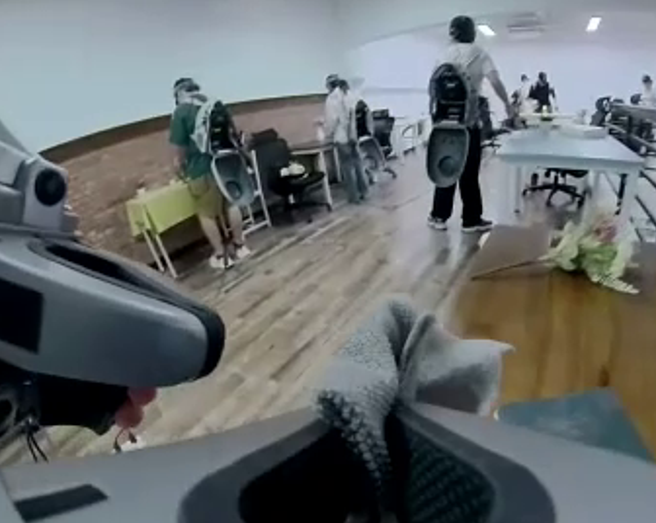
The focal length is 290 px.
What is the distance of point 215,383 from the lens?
4.729 feet

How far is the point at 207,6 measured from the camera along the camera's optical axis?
2724 mm

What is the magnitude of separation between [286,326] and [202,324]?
169.9 centimetres

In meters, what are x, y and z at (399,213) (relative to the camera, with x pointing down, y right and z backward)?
(-0.506, 0.743, -3.028)

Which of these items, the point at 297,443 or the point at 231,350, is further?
the point at 231,350

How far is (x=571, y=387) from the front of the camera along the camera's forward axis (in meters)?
0.25

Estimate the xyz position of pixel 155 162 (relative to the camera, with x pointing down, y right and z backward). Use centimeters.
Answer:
(-99.5, -179.0, -282.0)

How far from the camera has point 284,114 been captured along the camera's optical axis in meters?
3.71

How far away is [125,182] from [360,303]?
2564 mm

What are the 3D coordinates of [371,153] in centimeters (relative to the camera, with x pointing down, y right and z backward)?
(-144.7, 56.3, -378.3)

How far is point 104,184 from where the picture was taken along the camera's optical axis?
250.9 cm

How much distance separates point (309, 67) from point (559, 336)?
453.4 cm

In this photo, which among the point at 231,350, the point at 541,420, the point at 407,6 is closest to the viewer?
the point at 541,420

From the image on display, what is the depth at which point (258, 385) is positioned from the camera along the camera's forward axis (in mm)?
1377

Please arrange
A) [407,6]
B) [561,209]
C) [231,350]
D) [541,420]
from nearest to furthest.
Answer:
[541,420]
[231,350]
[561,209]
[407,6]

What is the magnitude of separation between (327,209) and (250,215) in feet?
2.98

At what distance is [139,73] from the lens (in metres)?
2.51

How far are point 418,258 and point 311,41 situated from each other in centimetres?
362.0

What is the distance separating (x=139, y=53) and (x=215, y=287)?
2.52 meters

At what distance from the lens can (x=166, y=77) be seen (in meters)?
2.70

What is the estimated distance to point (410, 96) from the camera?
4.39 m

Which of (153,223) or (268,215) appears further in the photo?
(268,215)

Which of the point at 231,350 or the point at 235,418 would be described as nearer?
the point at 235,418
